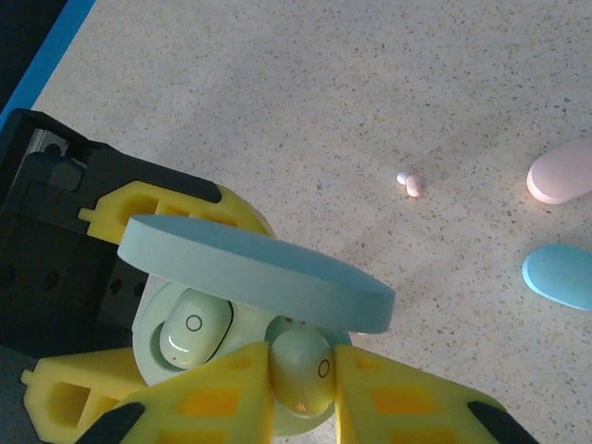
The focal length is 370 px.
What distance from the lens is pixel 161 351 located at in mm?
94

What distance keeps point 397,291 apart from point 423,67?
0.696 feet

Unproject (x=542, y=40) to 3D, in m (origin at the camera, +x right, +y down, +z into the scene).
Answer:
(0.214, -0.158, 0.321)

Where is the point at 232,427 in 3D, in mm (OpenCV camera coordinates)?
(-10, 32, 56)

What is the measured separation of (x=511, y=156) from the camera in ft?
1.025

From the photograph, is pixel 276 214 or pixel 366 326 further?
pixel 276 214

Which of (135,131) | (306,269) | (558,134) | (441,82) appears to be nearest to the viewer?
(306,269)

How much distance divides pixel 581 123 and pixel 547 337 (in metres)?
0.175

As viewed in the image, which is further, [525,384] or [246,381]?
[525,384]

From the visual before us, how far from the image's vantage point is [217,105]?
43.0 cm

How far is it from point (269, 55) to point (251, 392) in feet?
1.356

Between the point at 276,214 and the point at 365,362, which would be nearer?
the point at 365,362

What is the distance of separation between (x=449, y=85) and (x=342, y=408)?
1.120 ft

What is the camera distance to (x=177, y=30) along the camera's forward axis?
47.4cm

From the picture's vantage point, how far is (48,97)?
0.539 meters

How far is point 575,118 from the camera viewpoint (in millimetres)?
301

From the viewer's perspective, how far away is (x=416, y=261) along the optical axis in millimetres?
323

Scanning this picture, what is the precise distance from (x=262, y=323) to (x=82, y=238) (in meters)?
0.075

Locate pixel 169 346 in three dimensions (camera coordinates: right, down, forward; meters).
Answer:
(-0.032, 0.031, 0.093)

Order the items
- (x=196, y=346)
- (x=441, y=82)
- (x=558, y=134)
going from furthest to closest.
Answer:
(x=441, y=82) → (x=558, y=134) → (x=196, y=346)

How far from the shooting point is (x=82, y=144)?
0.432ft

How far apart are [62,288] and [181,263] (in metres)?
0.084

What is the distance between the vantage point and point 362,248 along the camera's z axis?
34.2 cm
